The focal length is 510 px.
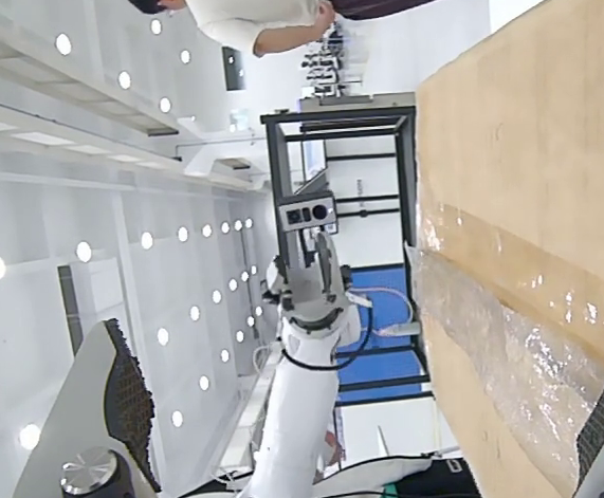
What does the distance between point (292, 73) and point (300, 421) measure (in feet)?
19.04

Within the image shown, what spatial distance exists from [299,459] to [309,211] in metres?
0.33

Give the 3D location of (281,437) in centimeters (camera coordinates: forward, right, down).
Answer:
(67.2, -3.2, 24.7)

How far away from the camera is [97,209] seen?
221.54 inches

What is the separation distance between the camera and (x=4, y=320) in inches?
180.80

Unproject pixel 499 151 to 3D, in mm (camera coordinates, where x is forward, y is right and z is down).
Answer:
(190, 75, -38)

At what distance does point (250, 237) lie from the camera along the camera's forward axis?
6.99 meters

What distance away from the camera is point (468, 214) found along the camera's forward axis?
0.24 m

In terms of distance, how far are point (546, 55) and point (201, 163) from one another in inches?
261.29

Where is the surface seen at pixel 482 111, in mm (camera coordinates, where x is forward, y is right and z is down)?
(208, 74, -59)

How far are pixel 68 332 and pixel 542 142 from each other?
5.40 metres

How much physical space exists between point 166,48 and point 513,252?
6768mm

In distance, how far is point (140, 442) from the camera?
10.0 centimetres

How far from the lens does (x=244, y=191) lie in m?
7.06

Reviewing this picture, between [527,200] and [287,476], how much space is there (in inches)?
23.78

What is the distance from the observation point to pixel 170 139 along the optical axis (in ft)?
21.69

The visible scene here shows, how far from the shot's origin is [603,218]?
0.12 metres

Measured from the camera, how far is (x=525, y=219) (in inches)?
6.74
